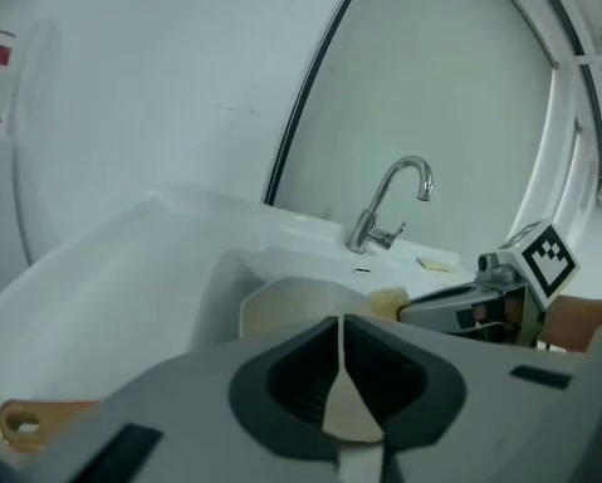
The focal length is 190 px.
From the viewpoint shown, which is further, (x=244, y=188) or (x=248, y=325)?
(x=244, y=188)

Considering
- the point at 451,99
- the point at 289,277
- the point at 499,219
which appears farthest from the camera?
the point at 499,219

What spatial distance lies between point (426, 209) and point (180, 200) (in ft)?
2.650

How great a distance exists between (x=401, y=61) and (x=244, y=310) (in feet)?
2.694

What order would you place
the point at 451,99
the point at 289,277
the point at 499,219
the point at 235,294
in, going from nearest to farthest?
the point at 235,294 → the point at 289,277 → the point at 451,99 → the point at 499,219

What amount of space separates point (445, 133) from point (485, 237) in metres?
0.655

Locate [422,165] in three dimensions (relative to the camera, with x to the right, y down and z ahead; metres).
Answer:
(0.220, -0.139, 0.283)

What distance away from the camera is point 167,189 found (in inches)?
15.04

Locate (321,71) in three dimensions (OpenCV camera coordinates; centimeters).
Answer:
(3.7, -51.1, 44.4)

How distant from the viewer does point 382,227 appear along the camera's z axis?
0.662m

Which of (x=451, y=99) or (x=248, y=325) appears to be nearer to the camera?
(x=248, y=325)

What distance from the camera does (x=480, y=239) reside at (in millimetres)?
744

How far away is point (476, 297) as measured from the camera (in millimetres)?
127

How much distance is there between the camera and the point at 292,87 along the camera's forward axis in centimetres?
33.9

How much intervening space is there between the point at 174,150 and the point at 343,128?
1.532 feet

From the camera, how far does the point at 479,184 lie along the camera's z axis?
2.016 feet

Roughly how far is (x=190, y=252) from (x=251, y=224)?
0.154 meters

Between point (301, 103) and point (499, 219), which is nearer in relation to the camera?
point (301, 103)

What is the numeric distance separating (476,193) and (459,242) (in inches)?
10.16

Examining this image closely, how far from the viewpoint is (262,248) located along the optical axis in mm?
379

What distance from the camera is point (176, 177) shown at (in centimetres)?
40.0

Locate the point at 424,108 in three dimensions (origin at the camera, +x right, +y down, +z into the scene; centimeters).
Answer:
(42.2, -47.4, 48.6)

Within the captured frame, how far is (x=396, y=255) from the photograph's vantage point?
1.680ft
